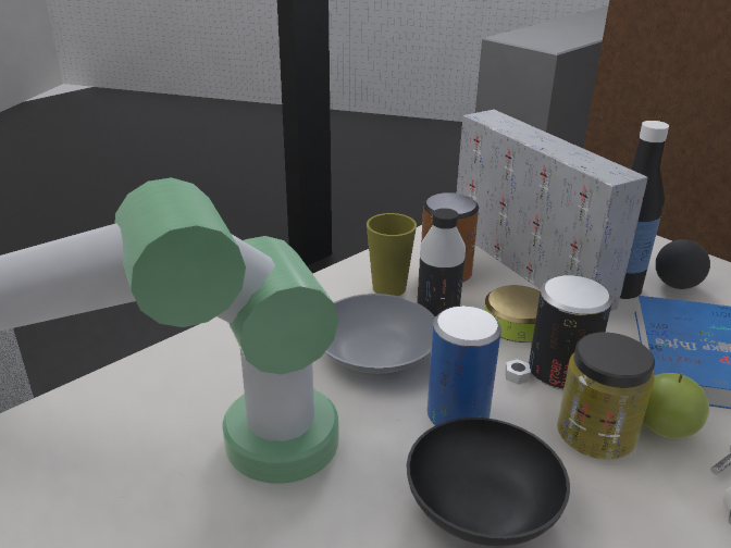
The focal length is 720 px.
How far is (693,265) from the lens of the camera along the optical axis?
96.3 centimetres

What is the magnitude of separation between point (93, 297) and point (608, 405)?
476 mm

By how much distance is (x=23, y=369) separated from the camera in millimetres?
1636

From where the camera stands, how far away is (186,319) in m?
0.563

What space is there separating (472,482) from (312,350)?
0.681ft

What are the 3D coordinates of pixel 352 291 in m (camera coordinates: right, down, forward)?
(-0.017, 0.025, 0.988)

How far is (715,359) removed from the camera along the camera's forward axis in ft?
2.722

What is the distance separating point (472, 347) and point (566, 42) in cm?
150.3

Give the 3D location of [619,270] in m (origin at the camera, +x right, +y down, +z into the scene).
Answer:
(0.318, -0.005, 0.922)

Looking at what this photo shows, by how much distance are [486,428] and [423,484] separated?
0.089 metres

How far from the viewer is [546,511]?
0.651 metres

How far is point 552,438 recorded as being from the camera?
2.470ft

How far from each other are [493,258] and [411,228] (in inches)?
6.84

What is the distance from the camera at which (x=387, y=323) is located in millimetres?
909

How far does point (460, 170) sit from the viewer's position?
109.1 centimetres

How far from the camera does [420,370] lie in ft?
2.771

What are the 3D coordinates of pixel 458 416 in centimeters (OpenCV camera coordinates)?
(9.4, 14.5, 73.6)
